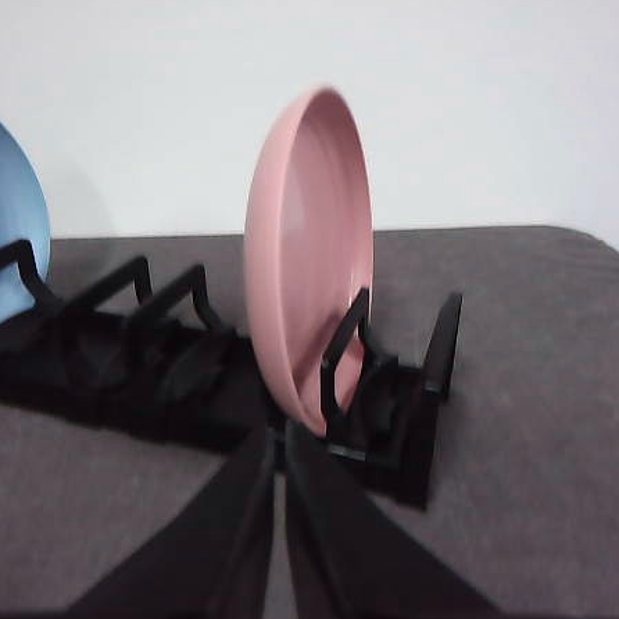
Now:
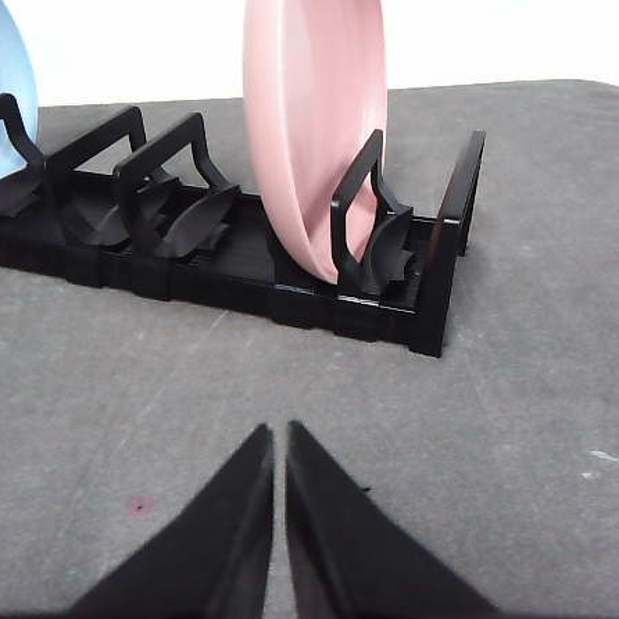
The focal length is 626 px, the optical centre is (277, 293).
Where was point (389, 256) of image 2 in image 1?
[375, 405]
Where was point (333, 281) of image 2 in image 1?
[322, 434]
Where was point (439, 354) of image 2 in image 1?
[424, 508]
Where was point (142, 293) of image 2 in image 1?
[138, 436]
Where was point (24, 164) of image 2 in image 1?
[32, 301]
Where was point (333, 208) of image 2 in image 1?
[323, 368]
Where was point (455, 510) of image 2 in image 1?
out of view
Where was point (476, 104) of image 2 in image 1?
[457, 248]
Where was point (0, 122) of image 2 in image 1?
[14, 263]
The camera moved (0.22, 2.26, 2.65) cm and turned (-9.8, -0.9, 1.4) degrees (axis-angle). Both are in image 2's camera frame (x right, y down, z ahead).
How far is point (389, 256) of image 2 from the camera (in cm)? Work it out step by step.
Same point in image 1: (375, 405)
Lens distortion: small
Without the rotation = (375, 405) rotated by (9.8, 0.9, -1.4) degrees = (385, 294)
Parallax in y = 294 − 256 = 38 px
Pixels from centre = 294 − 293 = 1 px
Depth = (focal length × move down − pixels from centre × move ahead) ÷ parallax = (626 × 2.26 − 1 × 2.65) ÷ 38 = (1414.76 − 2.65) ÷ 38 = 1412.11 ÷ 38 = 37.2 cm
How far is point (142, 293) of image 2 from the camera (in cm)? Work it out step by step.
Same point in image 1: (138, 436)
Lens distortion: small
Without the rotation = (138, 436) rotated by (9.8, 0.9, -1.4) degrees = (154, 329)
Parallax in y = 329 − 293 = 36 px
Pixels from centre = 329 − 293 = 36 px
Depth = (focal length × move down − pixels from centre × move ahead) ÷ parallax = (626 × 2.26 − 36 × 2.65) ÷ 36 = (1414.76 − 95.4) ÷ 36 = 1319.36 ÷ 36 = 36.6 cm
